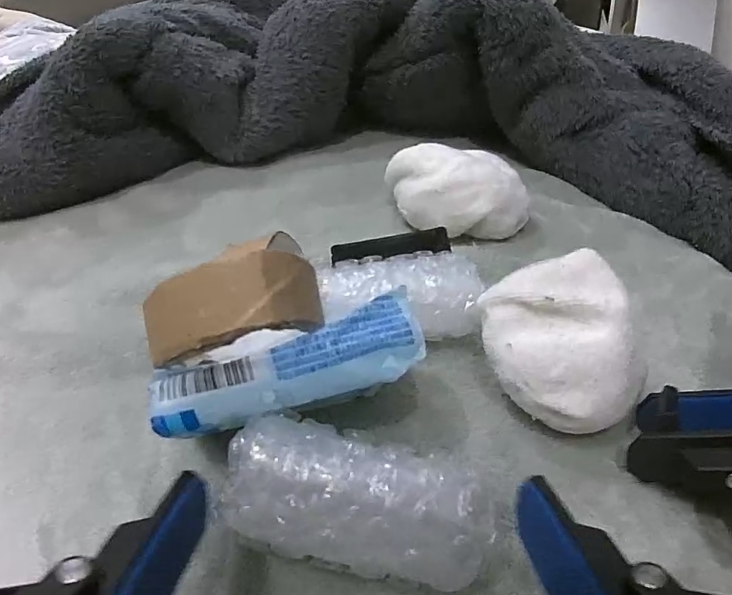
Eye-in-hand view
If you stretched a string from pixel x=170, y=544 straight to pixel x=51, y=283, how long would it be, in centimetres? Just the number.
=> 19.9
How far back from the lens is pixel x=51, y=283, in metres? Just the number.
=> 0.213
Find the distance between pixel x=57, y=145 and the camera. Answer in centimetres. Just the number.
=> 24.8
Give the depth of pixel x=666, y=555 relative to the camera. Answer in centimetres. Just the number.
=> 10.5
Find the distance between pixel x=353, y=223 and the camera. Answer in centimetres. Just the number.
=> 24.7
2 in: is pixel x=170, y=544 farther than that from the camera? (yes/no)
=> Yes
